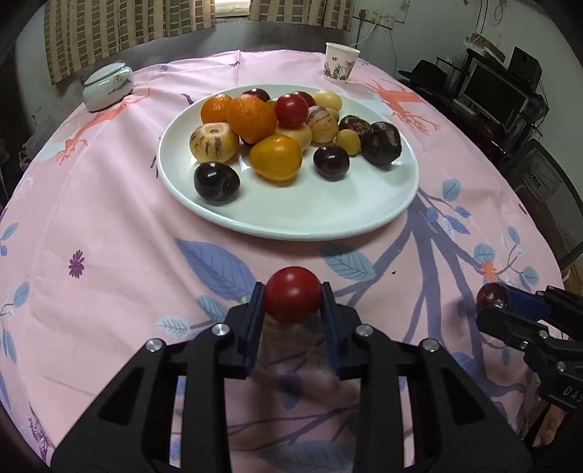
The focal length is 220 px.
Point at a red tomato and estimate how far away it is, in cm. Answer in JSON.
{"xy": [292, 296], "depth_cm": 10.5}
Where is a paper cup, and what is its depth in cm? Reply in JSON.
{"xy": [341, 58], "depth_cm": 33.5}
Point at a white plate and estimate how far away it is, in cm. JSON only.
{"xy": [310, 209], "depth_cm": 17.7}
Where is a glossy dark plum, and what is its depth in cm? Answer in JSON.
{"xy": [217, 181], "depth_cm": 14.7}
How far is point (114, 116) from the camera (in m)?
0.271
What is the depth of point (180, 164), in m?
0.179
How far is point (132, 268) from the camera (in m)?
0.136
